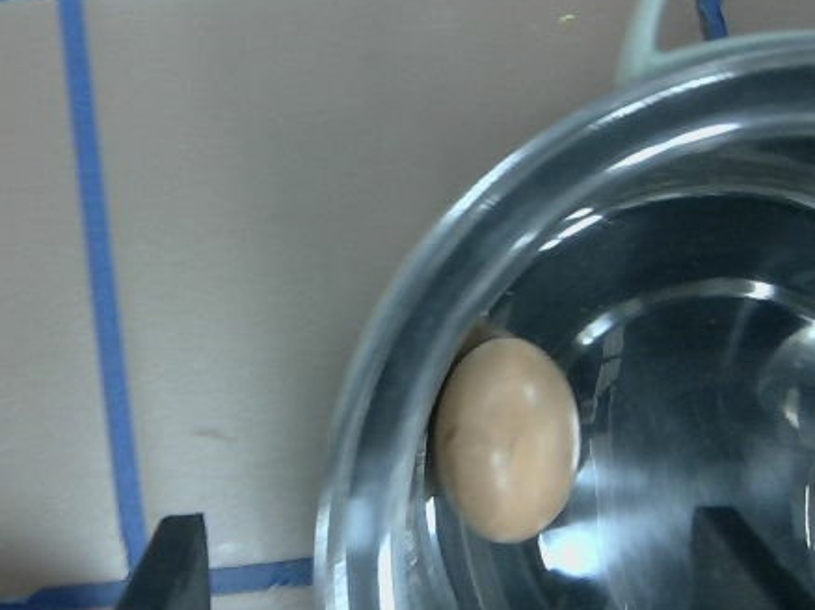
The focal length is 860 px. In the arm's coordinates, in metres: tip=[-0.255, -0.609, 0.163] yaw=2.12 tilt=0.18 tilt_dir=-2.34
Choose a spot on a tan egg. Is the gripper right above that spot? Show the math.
Tan egg: pixel (507, 419)
Where the gripper would land: (434, 446)
Offset right in the image ≈ 0.021 m
Offset up in the image ≈ 0.008 m
Image right, in the arm's axes = (cos(yaw), sin(yaw)) = (cos(2.12), sin(2.12)) = (-0.522, 0.853)
Image up, in the arm's axes = (-sin(yaw), cos(yaw)) = (-0.853, -0.522)
Move = offset right * image right + offset up * image up = 0.021 * (-0.522, 0.853) + 0.008 * (-0.853, -0.522) = (-0.018, 0.014) m
Target = tip + move = (-0.255, -0.609) + (-0.018, 0.014) = (-0.273, -0.595) m
Distance to move = sqrt((-0.018)^2 + 0.014^2) = 0.023 m
Lined up (within 0.02 m)? 0.023 >= 0.02, so no
